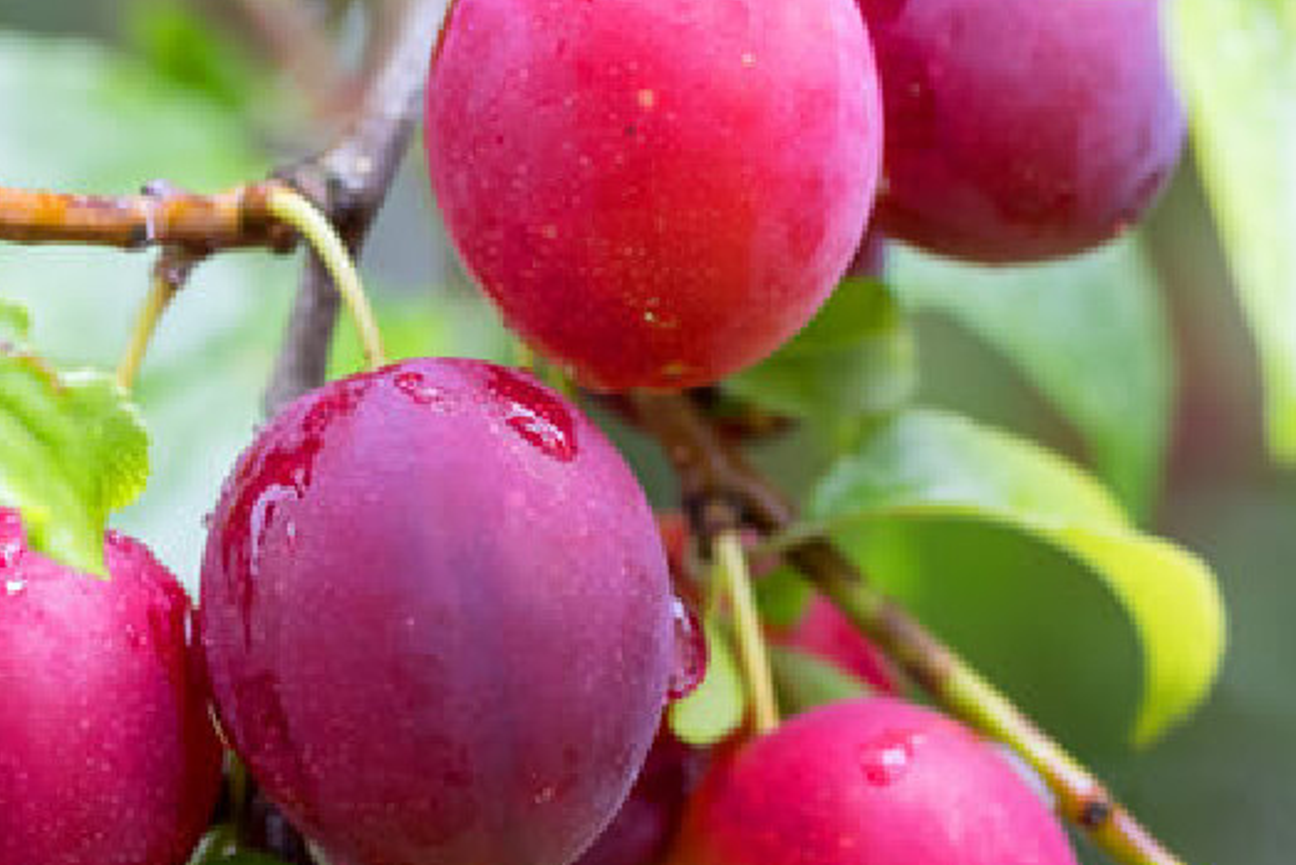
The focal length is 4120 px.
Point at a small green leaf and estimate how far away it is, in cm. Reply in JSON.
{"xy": [1049, 514], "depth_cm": 32.0}
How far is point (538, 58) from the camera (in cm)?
27.4
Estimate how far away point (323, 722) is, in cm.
26.4
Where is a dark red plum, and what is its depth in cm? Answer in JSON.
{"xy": [442, 625], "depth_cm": 26.5}
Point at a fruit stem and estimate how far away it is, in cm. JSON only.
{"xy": [747, 630], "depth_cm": 31.2}
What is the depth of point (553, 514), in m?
0.269
